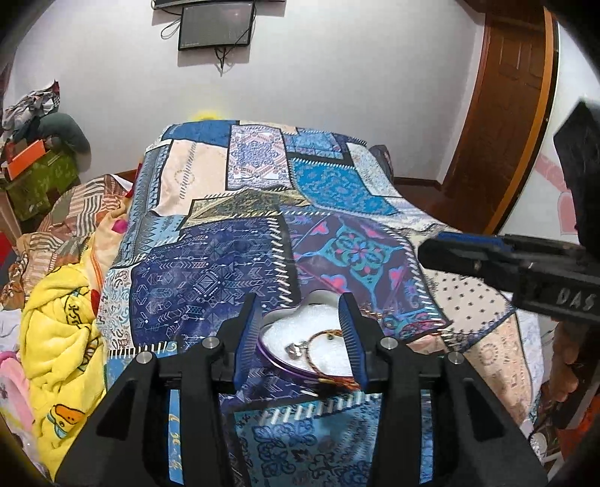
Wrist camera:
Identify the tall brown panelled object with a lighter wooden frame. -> A wooden door
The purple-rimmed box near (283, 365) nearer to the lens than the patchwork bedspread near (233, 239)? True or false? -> True
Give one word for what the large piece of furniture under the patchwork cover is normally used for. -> Sleeping
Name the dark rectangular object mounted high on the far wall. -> A flat screen
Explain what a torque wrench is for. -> A torque wrench tightens a nut or bolt to a chosen amount of torque.
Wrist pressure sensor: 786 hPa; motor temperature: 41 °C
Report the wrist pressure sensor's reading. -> 786 hPa
